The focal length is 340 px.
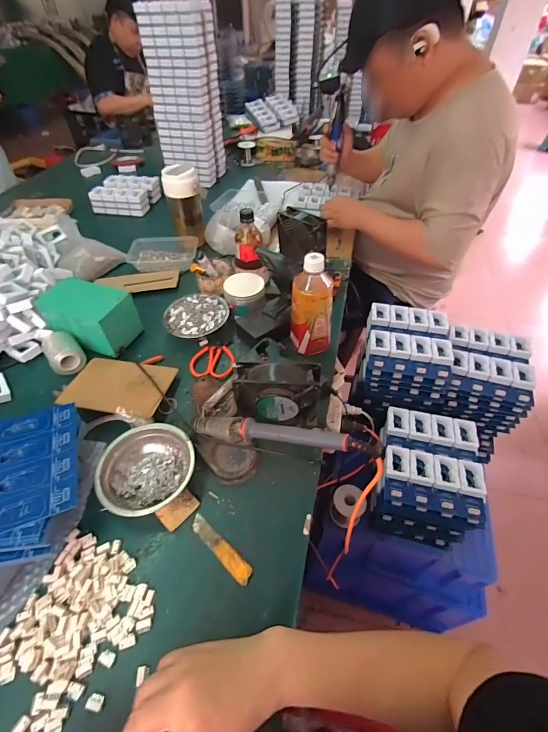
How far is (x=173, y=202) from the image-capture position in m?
0.881

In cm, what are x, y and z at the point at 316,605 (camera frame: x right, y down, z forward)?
(13.6, 77.3, 110.6)

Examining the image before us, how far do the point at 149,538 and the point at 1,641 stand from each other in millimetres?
171

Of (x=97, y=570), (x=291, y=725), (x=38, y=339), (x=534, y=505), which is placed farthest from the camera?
(x=534, y=505)

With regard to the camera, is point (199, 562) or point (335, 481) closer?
point (199, 562)

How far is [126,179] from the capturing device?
3.812 feet

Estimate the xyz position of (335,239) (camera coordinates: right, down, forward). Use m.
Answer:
(0.173, -0.353, 0.955)

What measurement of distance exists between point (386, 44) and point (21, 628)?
3.785 ft

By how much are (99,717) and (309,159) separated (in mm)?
1655

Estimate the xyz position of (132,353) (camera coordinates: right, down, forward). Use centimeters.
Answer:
(-27.9, -2.4, 67.7)

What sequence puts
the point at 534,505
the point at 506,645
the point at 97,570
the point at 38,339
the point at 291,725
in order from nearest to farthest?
the point at 97,570 < the point at 291,725 < the point at 38,339 < the point at 506,645 < the point at 534,505

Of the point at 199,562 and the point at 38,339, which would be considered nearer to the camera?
the point at 199,562

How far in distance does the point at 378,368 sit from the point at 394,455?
0.174 m

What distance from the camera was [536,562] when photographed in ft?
4.002

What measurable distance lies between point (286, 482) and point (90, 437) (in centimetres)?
31.5

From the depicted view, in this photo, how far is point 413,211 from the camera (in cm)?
89.9

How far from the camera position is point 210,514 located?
458 millimetres

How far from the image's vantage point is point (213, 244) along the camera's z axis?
3.026 ft

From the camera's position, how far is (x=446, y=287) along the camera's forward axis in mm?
1085

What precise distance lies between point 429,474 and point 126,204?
1112 millimetres

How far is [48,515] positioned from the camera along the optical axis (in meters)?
0.396

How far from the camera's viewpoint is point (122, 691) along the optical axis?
347mm

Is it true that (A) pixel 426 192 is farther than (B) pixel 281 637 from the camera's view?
Yes
